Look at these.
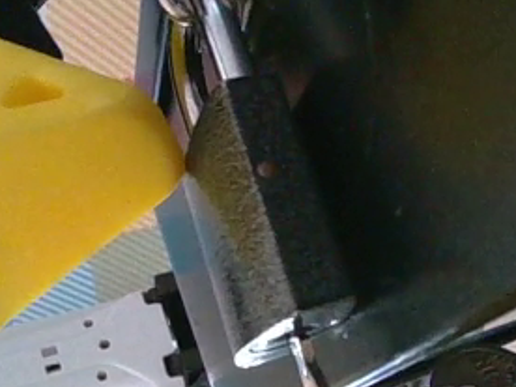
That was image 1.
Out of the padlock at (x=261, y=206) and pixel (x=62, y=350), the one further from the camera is pixel (x=62, y=350).
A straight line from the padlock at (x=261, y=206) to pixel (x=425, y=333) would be 0.9 inches long.
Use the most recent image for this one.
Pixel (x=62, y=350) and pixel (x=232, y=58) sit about 14.3 inches from each other.
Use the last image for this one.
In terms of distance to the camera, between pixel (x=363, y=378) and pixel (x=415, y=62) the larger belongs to pixel (x=363, y=378).
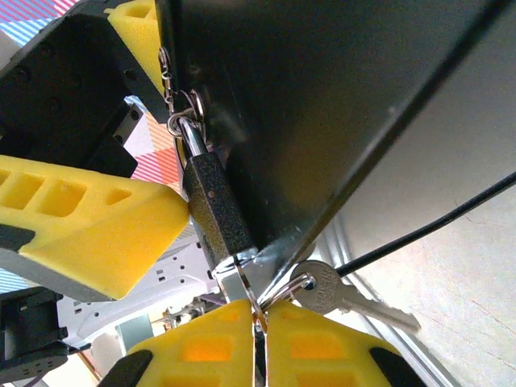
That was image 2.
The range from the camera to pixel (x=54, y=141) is 5.4 inches.
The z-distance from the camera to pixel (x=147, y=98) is 6.7 inches.
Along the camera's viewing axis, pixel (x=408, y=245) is 11.1 inches out.
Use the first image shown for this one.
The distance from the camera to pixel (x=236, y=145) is 3.4 inches.
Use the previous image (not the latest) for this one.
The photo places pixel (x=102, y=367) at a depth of 16.6 inches.
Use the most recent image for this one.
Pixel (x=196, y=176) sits 3.8 inches from the camera.
